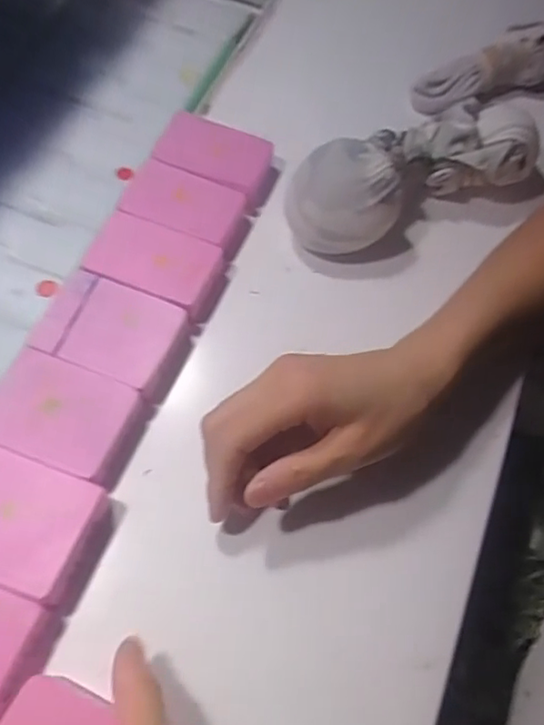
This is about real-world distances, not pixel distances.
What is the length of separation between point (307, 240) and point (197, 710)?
26.3 cm

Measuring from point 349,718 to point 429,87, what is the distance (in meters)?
0.39

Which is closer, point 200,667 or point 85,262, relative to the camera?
point 200,667

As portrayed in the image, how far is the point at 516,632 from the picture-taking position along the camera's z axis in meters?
0.34

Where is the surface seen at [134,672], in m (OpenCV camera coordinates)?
(-0.056, 0.127, 0.226)

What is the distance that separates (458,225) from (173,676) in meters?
0.32

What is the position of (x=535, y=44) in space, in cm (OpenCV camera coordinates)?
(17.7, -21.1, 41.6)

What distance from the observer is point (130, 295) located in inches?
13.31

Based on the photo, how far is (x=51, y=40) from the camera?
45.3cm

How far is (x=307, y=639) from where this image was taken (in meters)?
0.27

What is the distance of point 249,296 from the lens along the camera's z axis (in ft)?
1.19

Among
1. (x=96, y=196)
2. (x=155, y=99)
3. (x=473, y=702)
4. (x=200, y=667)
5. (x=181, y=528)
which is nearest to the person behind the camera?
(x=200, y=667)

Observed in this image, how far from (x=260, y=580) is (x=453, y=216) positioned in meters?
0.26

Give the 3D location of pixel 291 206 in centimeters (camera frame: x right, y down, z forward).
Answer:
(1.2, -9.0, 36.0)

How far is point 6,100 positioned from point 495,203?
33.6 cm

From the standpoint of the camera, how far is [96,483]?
0.944 ft

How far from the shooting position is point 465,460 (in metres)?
0.31

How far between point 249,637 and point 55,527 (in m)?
0.11

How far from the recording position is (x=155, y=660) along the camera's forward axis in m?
0.26

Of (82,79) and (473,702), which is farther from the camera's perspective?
(82,79)

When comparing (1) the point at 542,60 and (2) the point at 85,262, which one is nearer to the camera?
(2) the point at 85,262

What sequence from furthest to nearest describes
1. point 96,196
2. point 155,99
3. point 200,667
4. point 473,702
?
point 155,99, point 96,196, point 473,702, point 200,667

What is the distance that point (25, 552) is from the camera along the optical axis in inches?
10.36
